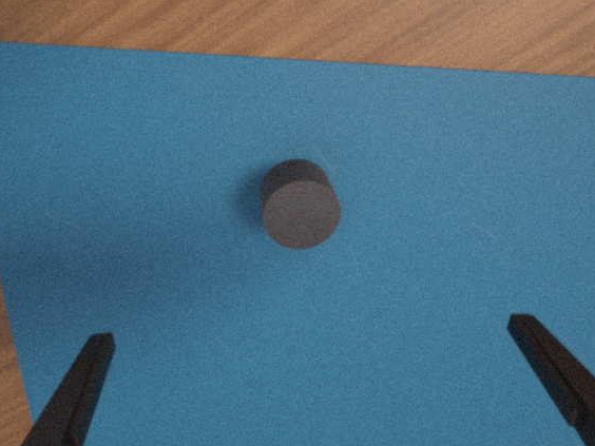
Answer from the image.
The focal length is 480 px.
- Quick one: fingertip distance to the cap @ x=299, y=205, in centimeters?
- 5.3 cm.
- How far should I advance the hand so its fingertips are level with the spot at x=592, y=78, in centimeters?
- Roughly 7.7 cm ahead of the tips.
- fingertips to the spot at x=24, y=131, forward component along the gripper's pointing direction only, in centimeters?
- Approximately 6.7 cm.
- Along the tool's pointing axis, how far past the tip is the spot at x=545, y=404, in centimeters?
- Around 7.5 cm forward.
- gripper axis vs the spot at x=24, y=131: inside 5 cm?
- no
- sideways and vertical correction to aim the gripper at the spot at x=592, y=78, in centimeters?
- Correction is 10.3 cm to the right and 3.8 cm up.
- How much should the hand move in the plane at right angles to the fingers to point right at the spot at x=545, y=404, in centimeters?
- 13.2 cm to the right and 12.8 cm down, roughly.
